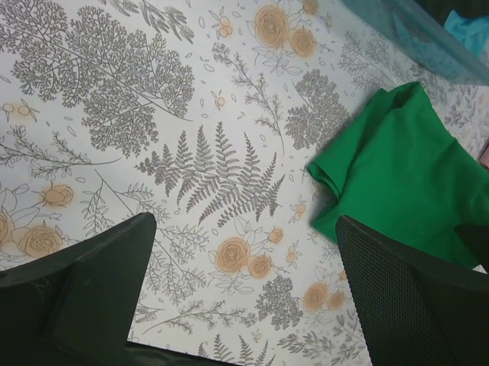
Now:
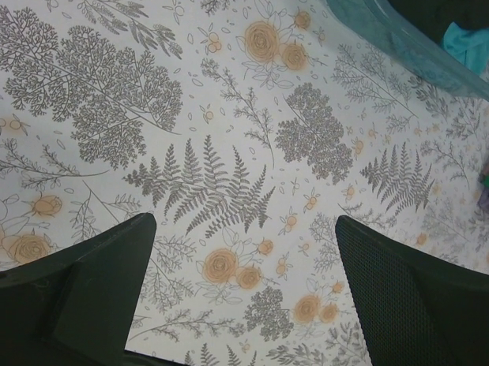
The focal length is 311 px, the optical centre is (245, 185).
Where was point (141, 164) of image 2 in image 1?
[154, 152]
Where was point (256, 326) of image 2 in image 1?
[267, 315]
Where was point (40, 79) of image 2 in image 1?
[49, 62]
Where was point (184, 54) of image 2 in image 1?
[195, 38]
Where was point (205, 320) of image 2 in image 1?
[217, 311]
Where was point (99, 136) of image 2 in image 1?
[110, 123]
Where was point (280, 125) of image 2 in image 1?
[289, 111]
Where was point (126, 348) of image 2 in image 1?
[140, 342]
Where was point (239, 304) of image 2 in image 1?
[251, 293]
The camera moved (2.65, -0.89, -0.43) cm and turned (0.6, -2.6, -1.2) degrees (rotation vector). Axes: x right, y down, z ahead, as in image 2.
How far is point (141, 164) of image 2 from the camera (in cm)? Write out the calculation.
Same point in image 1: (154, 152)
Lens distortion: small
With the camera's turn undone = (154, 152) rotated by (-0.6, 2.6, 1.2) degrees = (170, 154)
Parallax in x = 170 - 141 = 29 px
Pixels from centre = 170 - 245 = -75 px
Depth = (focal length * move right - pixels from centre * move ahead) / parallax = (311 * 2.65 - (-75) * (-0.43)) / 29 = (824.15 - 32.25) / 29 = 791.9 / 29 = 27.3 cm
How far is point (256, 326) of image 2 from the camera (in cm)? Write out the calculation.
Same point in image 1: (267, 315)
Lens distortion: small
With the camera's turn undone = (267, 315) rotated by (-0.6, 2.6, 1.2) degrees = (279, 320)
Parallax in x = 279 - 256 = 23 px
Pixels from centre = 279 - 245 = 34 px
Depth = (focal length * move right - pixels from centre * move ahead) / parallax = (311 * 2.65 - 34 * (-0.43)) / 23 = (824.15 - (-14.62)) / 23 = 838.77 / 23 = 36.5 cm
